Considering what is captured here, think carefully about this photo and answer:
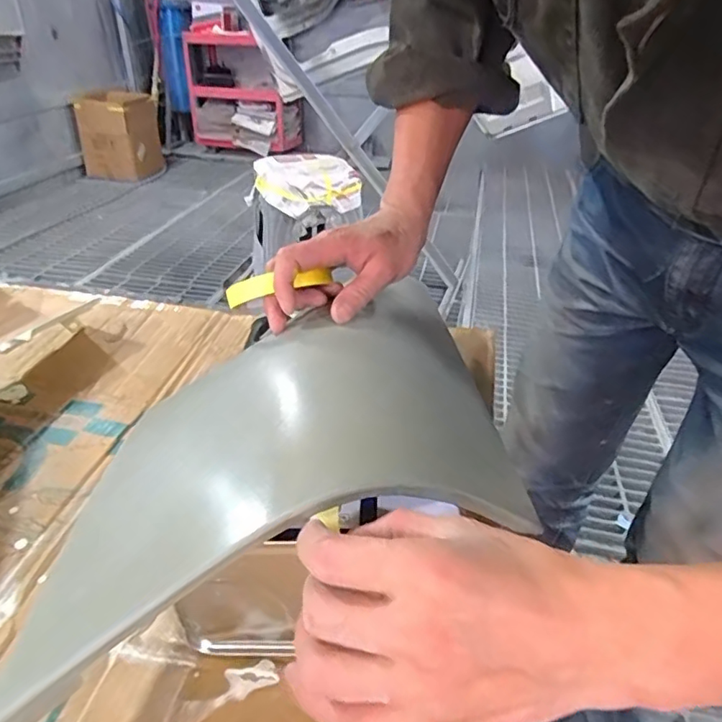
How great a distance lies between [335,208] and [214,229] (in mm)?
1023

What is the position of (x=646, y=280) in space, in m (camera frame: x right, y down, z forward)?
(0.265, -0.075, 0.513)

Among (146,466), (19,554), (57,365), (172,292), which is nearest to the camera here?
(146,466)

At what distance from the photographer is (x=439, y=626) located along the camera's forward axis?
0.649 ft

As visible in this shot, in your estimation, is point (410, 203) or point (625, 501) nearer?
point (410, 203)

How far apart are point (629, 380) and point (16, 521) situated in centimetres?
61.5

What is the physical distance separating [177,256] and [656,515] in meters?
2.030

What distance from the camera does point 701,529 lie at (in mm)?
539

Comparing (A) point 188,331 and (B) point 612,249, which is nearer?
(B) point 612,249

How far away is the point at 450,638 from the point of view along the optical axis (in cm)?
19.7

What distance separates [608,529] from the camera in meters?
1.244

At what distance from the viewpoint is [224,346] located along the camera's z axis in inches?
25.38

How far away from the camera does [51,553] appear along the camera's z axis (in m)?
0.412

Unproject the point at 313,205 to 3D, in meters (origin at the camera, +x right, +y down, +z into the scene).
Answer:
(-0.140, -0.455, 1.615)

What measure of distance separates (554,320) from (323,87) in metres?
1.718

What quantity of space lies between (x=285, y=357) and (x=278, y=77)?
6.782 feet

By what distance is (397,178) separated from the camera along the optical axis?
463 millimetres

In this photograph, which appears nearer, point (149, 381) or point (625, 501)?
point (149, 381)

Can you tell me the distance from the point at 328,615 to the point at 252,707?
5.87 inches

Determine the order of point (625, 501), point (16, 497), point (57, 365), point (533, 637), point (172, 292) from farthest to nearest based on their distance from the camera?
1. point (172, 292)
2. point (625, 501)
3. point (57, 365)
4. point (16, 497)
5. point (533, 637)

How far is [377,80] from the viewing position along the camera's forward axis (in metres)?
0.455

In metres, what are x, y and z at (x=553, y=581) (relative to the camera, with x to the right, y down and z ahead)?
(0.076, 0.087, 0.218)

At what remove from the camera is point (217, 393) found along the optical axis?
16.04 inches
